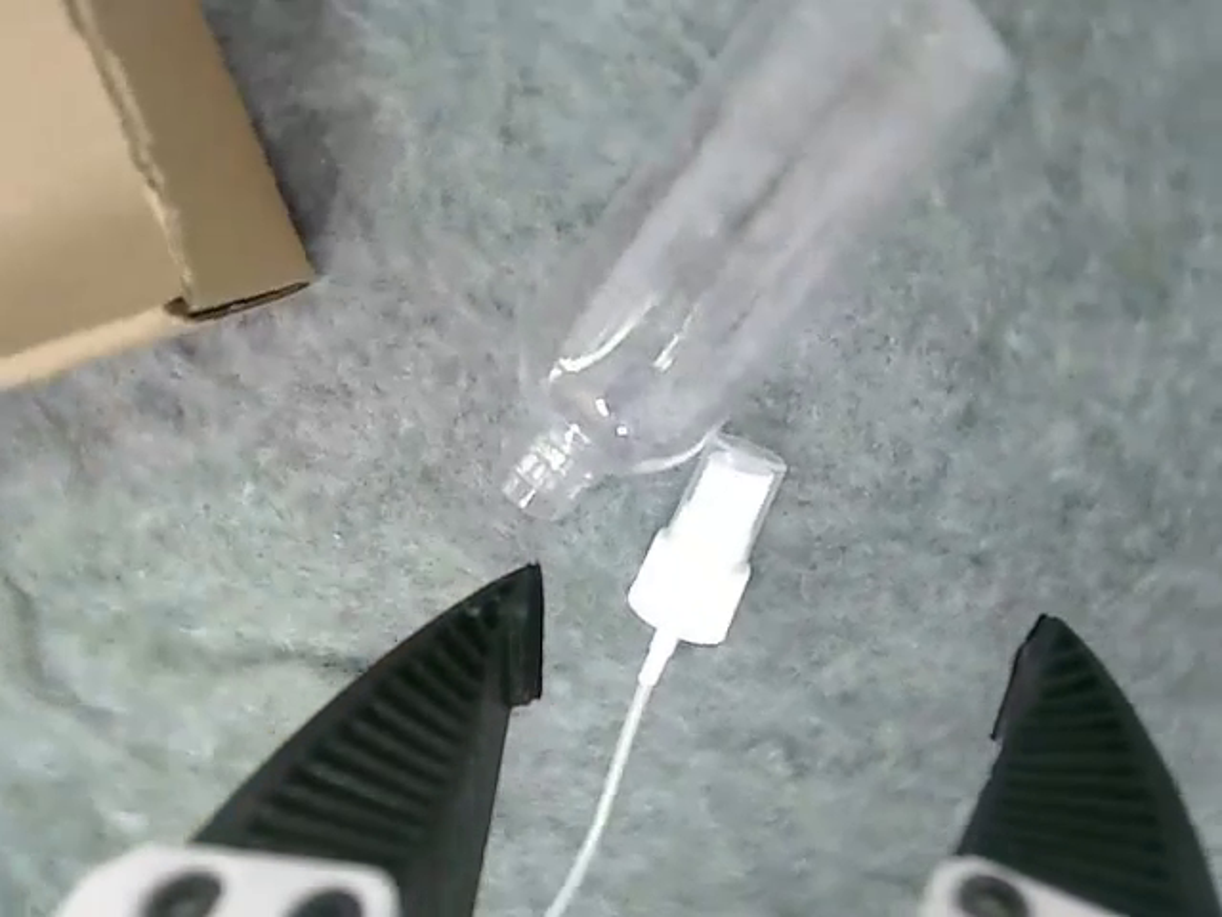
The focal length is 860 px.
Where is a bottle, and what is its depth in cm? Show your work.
Pixel: (833, 100)
Opposite edges: (641, 166), (803, 304)
Size in pixels = √((803 - 641)² + (304 - 166)²) = 213 px
Actual size ≈ 4.4 cm
Depth = focal length × actual size / size in pixels = 860 × 4.4 / 213 = 17.8 cm
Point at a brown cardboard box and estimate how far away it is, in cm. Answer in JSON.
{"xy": [107, 228], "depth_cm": 18.7}
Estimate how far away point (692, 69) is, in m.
0.174
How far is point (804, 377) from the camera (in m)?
0.188
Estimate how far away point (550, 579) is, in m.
0.204
